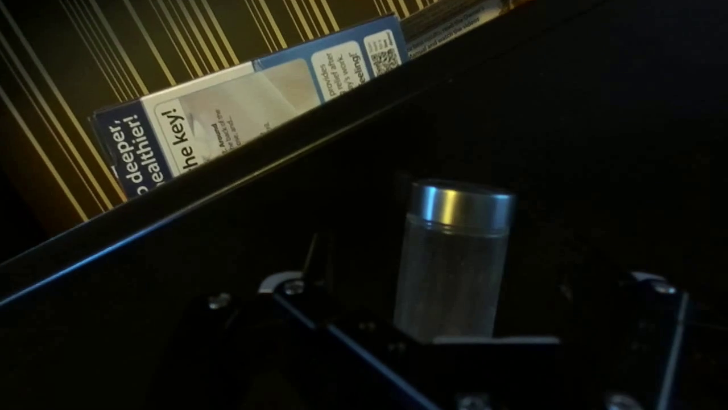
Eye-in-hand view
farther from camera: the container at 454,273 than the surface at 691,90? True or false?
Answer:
false
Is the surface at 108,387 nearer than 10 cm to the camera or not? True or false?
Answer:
false
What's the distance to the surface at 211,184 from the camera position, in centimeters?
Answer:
The surface at 211,184 sits about 18.8 cm away.
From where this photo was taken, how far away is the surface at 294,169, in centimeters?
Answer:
18.8 cm or so.
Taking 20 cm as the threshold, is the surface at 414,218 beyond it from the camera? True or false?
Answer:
false
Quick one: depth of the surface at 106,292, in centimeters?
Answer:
About 19.1 cm.
